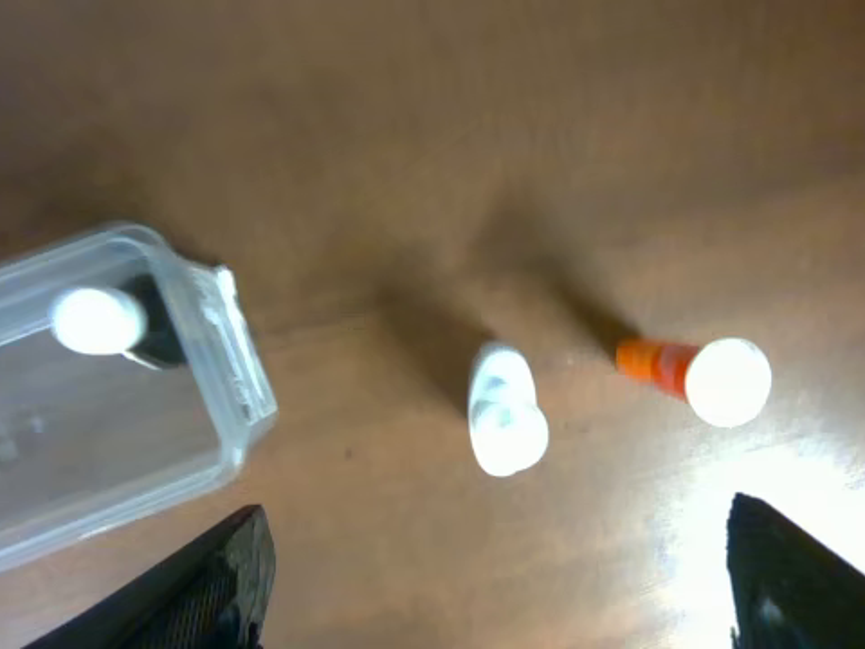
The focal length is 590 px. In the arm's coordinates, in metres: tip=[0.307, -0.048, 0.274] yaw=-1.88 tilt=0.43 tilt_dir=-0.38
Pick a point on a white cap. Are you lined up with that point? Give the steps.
White cap: pixel (727, 375)
Going straight down, the gripper lands at: (465, 394)
Offset right in the picture ≈ 0.107 m
Offset up in the picture ≈ 0.013 m
Picture right, in the arm's axes = (cos(yaw), sin(yaw)) = (cos(-1.88), sin(-1.88)) = (-0.304, -0.953)
Picture up, in the arm's axes = (-sin(yaw), cos(yaw)) = (0.953, -0.304)
Move = offset right · picture right + offset up · picture up = 0.107 · (-0.304, -0.953) + 0.013 · (0.953, -0.304) = (-0.020, -0.106) m
New position = tip + move = (0.307, -0.048) + (-0.020, -0.106) = (0.287, -0.154) m
Length of the move = √((-0.020)² + (-0.106)²) = 0.108 m
Lined up (within 0.02 m)? 0.108 ≥ 0.02, so no
